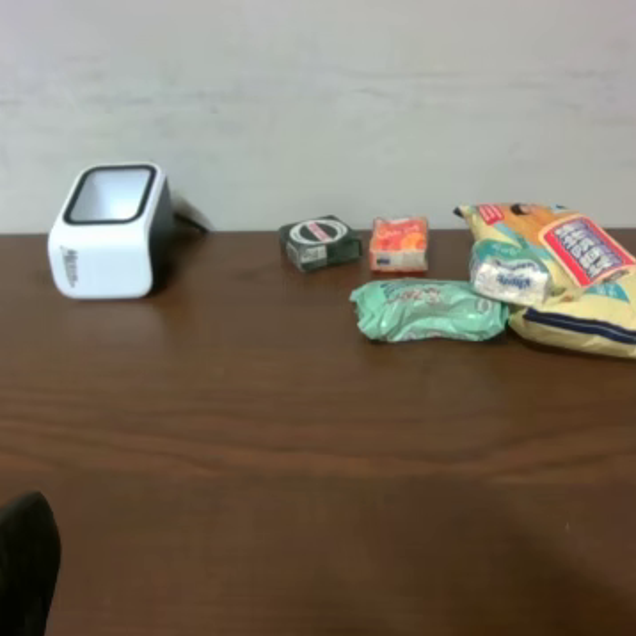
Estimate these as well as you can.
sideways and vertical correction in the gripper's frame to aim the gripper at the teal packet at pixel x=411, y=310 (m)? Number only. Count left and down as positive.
-0.054, 0.095

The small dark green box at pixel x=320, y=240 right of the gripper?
no

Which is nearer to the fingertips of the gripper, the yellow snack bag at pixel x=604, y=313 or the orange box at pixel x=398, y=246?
yellow snack bag

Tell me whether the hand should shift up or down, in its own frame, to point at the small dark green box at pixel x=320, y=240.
down

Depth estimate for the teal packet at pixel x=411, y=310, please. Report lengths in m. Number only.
0.412

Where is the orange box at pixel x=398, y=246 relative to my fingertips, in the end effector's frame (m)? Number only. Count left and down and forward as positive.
-0.054, 0.079, 0.406

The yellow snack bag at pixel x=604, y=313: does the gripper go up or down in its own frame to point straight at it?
down

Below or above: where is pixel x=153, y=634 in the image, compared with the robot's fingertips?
below

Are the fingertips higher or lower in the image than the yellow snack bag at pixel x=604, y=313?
lower

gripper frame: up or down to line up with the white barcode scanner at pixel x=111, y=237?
down

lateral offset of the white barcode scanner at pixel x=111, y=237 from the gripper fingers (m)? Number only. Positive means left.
0.185

